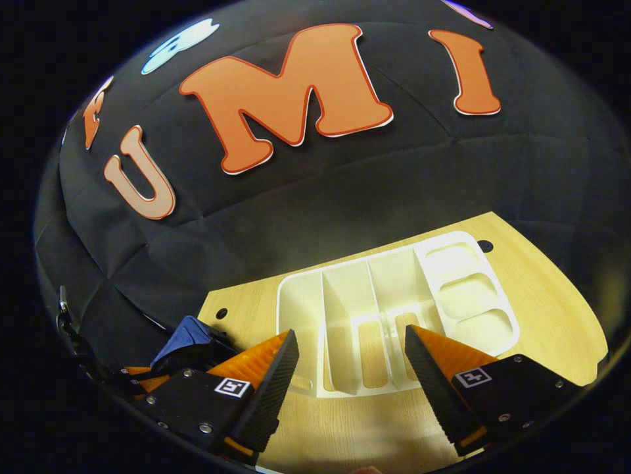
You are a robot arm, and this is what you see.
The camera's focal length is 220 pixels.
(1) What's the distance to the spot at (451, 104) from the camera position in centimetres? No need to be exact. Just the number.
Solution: 27
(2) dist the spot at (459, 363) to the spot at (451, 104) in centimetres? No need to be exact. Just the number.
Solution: 46
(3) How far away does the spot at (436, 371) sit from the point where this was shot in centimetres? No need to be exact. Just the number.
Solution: 7
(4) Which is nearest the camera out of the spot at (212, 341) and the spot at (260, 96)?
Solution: spot at (260, 96)
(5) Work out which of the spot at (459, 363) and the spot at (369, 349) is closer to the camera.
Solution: spot at (459, 363)
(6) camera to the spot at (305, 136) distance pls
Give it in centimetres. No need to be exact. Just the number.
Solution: 35
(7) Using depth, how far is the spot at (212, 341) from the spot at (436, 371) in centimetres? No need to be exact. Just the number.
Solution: 47
